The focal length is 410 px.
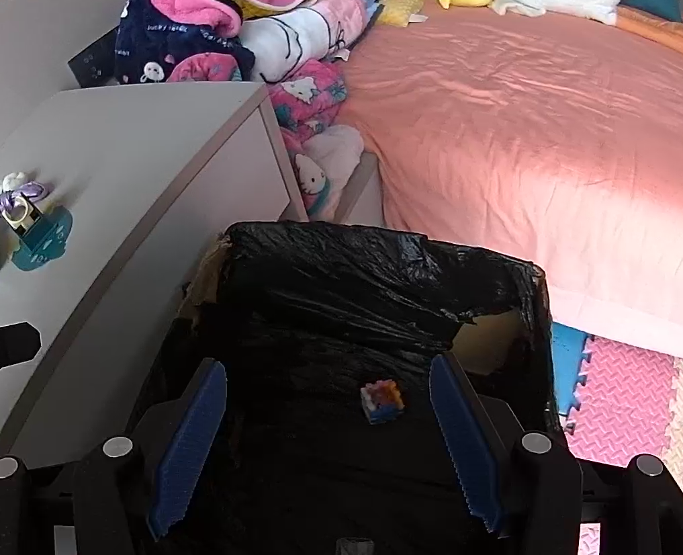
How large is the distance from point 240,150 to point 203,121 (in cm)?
5.2

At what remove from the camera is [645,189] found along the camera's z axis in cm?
62.2

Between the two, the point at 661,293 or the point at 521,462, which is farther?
the point at 661,293

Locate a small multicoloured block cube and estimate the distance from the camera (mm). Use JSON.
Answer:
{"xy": [382, 400], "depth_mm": 463}

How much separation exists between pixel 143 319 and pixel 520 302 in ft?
1.09

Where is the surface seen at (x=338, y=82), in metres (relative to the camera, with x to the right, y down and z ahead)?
(-0.005, -0.398, 0.779)

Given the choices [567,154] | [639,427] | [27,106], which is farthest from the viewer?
[639,427]

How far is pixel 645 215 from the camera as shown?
0.62 metres

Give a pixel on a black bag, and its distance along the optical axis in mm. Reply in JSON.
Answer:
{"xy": [382, 246], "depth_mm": 386}

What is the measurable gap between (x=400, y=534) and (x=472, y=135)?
69.5 cm

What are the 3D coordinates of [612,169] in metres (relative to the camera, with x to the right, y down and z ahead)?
(0.529, -0.202, 0.655)

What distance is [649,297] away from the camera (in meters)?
0.72

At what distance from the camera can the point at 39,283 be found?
29.9cm

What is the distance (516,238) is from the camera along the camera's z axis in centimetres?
79.8

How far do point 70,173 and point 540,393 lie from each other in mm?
519

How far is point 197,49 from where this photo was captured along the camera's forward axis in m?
0.57

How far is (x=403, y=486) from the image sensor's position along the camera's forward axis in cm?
42.2

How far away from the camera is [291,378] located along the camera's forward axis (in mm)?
501

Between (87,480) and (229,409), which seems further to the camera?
(229,409)
